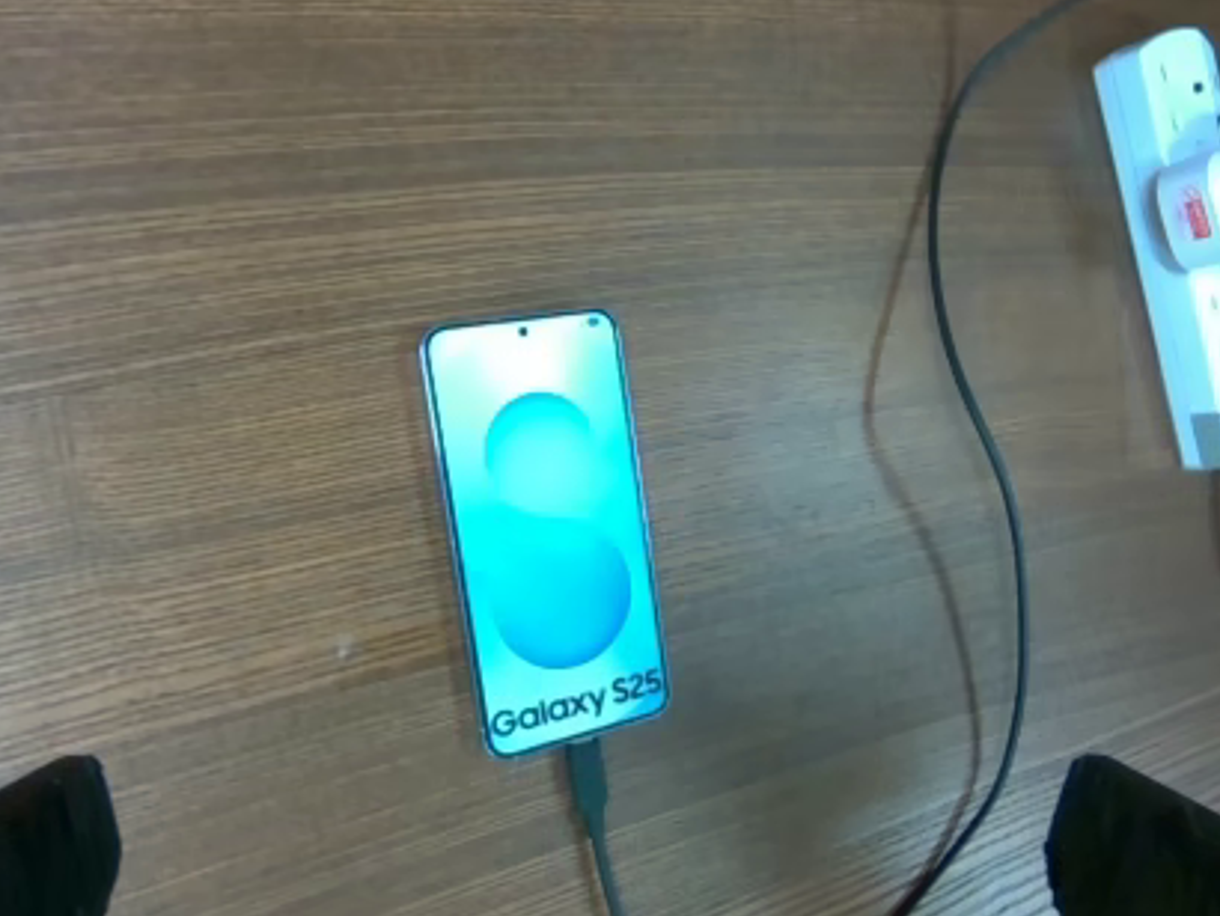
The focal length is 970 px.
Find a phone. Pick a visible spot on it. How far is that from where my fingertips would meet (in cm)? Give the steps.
Where the fingertips would meet: pixel (581, 808), depth ≈ 9.5 cm
Phone: pixel (525, 385), depth ≈ 32.5 cm
Ahead = object depth - fingertip depth = 32.5 - 9.5 = 23.0 cm
Right of the fingertips ≈ -2.1 cm
Down from the fingertips ≈ -6.1 cm
Distance = √(ahead² + right² + down²) = √(23.0² + (-2.1)² + (-6.1)²) = 23.9 cm
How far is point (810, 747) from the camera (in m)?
0.39
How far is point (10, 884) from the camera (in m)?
0.08
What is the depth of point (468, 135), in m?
0.33
